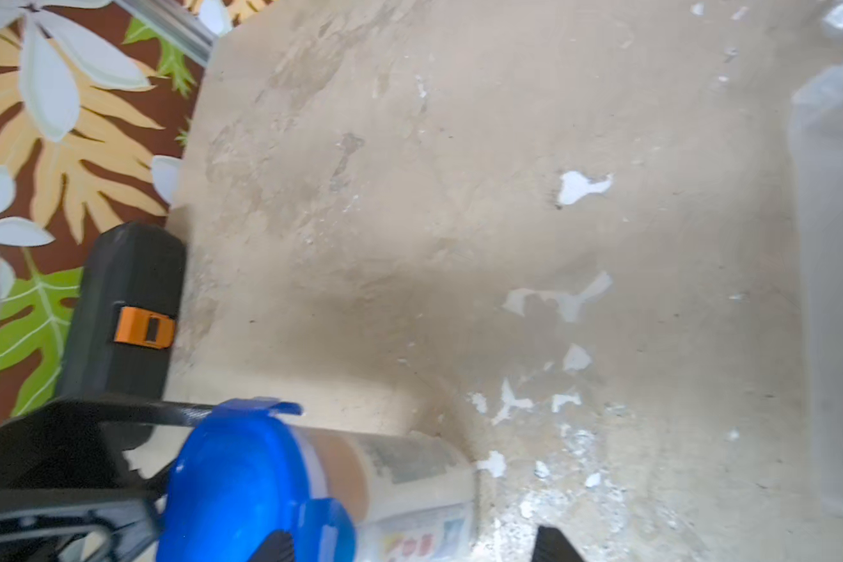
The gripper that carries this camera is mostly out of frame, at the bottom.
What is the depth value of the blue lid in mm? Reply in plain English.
The blue lid has a depth from the camera of 155 mm.
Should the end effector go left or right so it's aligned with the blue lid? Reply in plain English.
To grasp the blue lid, the jaws have to slide left.
